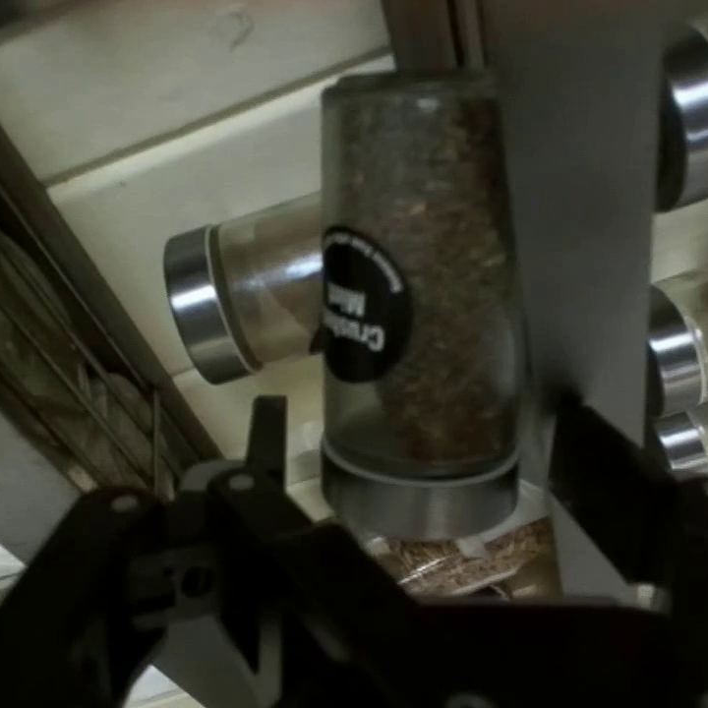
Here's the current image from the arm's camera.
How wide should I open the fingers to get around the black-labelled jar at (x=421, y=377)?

~3.7 centimetres

